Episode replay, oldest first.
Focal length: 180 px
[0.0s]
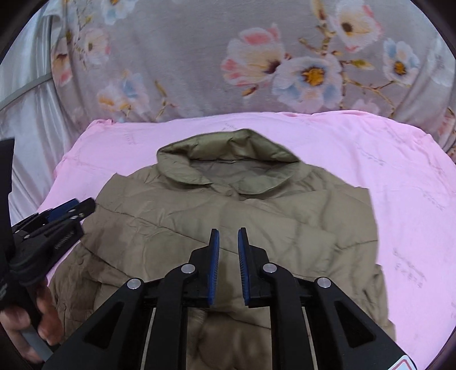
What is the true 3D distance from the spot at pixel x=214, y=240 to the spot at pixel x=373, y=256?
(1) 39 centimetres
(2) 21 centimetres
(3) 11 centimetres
2
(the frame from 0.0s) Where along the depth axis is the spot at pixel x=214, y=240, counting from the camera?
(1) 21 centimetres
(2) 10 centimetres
2
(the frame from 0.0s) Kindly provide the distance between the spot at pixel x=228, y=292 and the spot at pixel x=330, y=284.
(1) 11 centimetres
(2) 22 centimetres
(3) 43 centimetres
1
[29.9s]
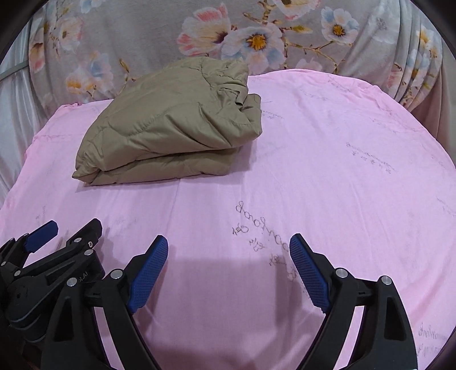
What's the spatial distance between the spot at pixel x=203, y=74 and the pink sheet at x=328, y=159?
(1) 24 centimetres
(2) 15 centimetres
1
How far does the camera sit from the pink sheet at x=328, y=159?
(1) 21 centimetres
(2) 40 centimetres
1
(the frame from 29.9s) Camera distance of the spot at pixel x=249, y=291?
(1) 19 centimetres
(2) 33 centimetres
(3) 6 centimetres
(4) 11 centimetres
4
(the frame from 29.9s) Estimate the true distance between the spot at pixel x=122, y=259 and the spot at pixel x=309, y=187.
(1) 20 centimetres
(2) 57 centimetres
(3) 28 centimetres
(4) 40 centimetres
1
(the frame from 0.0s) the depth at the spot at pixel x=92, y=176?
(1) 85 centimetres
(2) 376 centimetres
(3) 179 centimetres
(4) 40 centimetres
4
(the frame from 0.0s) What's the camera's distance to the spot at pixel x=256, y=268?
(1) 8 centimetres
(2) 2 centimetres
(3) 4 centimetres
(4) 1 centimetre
1
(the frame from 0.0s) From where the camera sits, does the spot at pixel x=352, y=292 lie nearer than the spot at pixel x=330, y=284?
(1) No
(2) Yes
1
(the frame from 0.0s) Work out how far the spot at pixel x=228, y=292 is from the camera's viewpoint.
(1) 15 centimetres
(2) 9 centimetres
1
